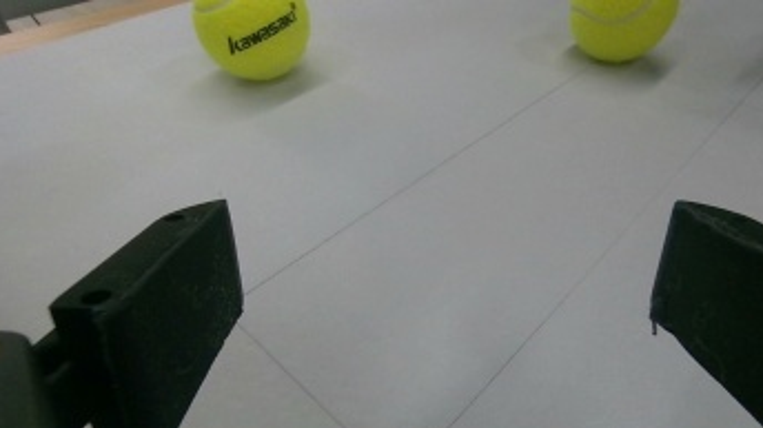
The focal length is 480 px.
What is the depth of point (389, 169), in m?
0.244
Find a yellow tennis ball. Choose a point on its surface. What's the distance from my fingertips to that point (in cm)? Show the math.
Where the fingertips would meet: pixel (437, 245), depth ≈ 10.8 cm
Yellow tennis ball: pixel (251, 32), depth ≈ 26.2 cm
Ahead = object depth - fingertip depth = 26.2 - 10.8 = 15.4 cm
Right of the fingertips ≈ -9.5 cm
Down from the fingertips ≈ -12.4 cm
Total distance = √(ahead² + right² + down²) = √(15.4² + (-9.5)² + (-12.4)²) = 21.9 cm
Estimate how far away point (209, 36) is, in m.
0.266
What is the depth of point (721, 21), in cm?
38.8
